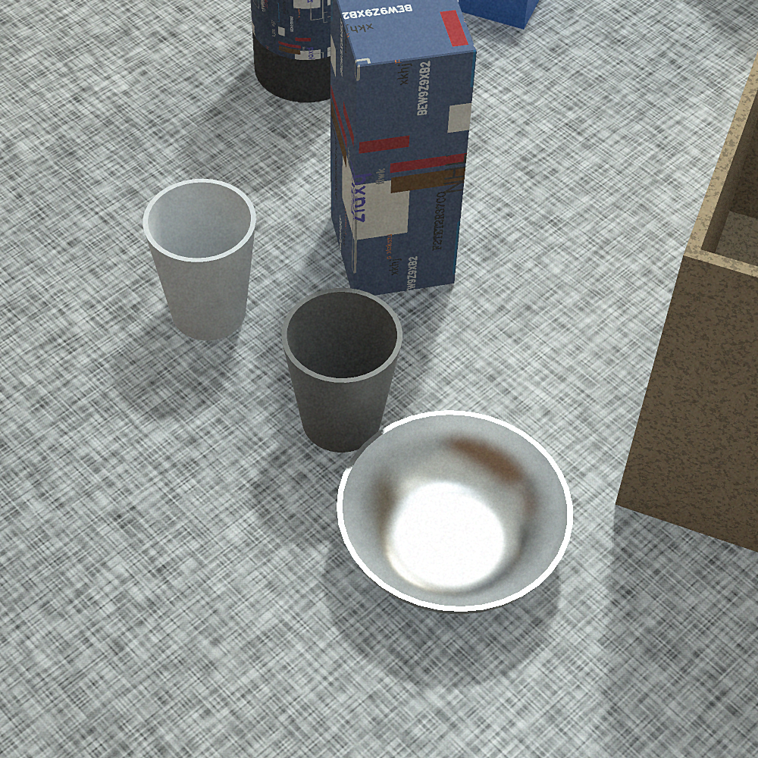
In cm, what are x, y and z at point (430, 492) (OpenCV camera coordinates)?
(3.0, 6.6, 90.1)

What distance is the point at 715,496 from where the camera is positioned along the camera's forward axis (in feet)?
2.828

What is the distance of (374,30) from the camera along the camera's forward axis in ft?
2.797

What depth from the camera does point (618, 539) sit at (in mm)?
890

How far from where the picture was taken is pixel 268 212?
103.6 centimetres

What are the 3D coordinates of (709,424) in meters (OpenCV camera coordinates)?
(0.175, 0.024, 0.816)

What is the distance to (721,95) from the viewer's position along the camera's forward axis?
3.662ft

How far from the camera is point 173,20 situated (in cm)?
115.1

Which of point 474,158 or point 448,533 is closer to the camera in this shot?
point 448,533

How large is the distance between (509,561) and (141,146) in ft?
1.336

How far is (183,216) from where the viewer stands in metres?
0.948

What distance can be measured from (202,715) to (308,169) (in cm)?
40.7

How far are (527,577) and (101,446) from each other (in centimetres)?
26.5

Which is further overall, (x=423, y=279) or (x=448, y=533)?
(x=423, y=279)

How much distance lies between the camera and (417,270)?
0.983 metres

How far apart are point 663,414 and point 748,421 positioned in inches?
1.80

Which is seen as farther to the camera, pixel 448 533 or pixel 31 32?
pixel 31 32
